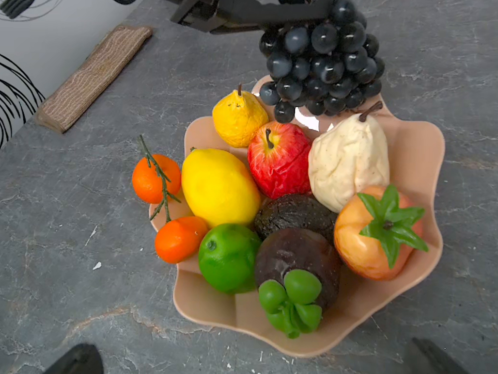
If the gripper ignored the item closer to the image's top edge, which of the green calyx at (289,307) or the avocado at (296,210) would it pick?
The green calyx.

If you pull the fruit bowl at (415,138) toward the centre of the photo, on which side of it are you, left or right?
Left.

In pixel coordinates where y counts downward from the top row, which of the avocado or the green calyx has the larger y value?
The green calyx.

